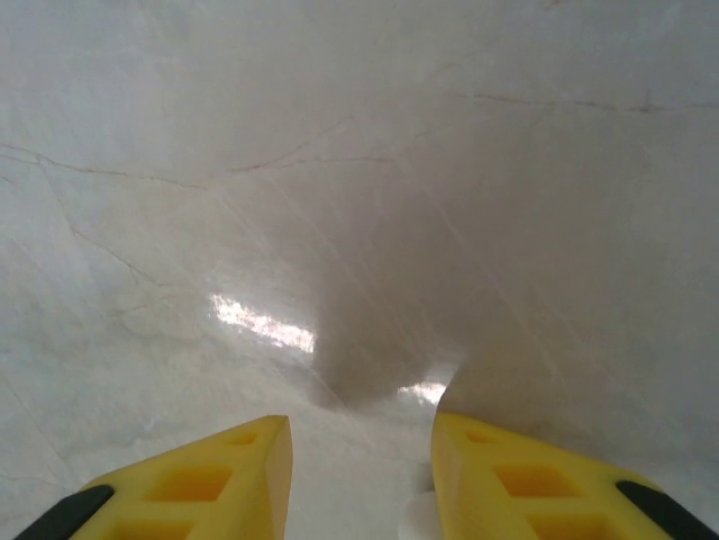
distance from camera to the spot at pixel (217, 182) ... 8.7 centimetres
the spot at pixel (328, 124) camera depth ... 7.6 centimetres
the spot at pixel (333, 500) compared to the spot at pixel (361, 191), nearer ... The spot at pixel (361, 191)
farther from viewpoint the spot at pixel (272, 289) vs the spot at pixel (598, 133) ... The spot at pixel (272, 289)
